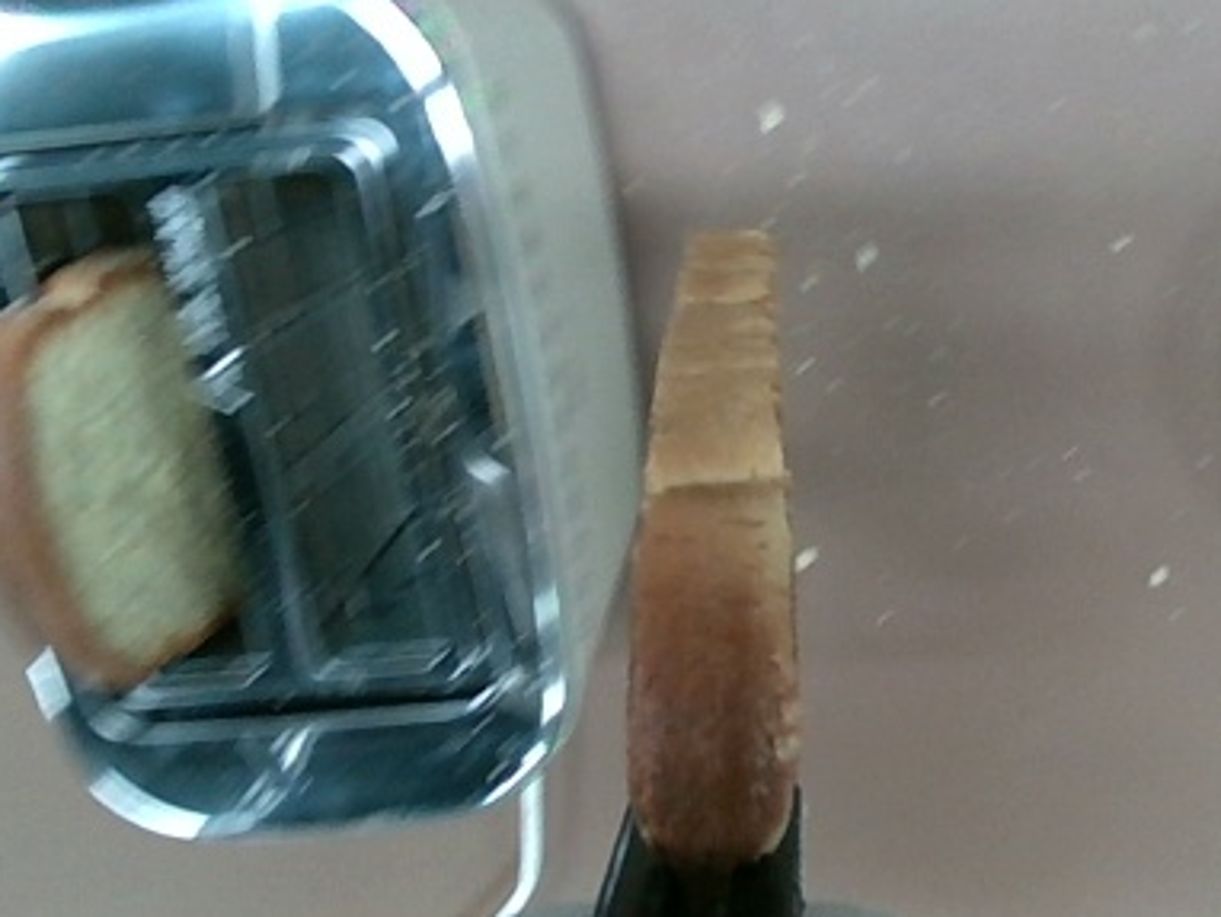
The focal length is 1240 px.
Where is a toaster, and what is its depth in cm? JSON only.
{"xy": [241, 407], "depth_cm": 32.3}
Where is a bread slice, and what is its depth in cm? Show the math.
Pixel: (714, 563)
Edge pixels: (634, 549), (794, 549)
Apparent size = 794 - 634 = 160 px
Real size ≈ 1.8 cm
Depth = focal length * real size / apparent size = 1240 * 1.8 / 160 = 13.9 cm
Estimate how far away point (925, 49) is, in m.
0.468
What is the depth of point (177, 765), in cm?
35.4
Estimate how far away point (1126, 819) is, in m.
0.568
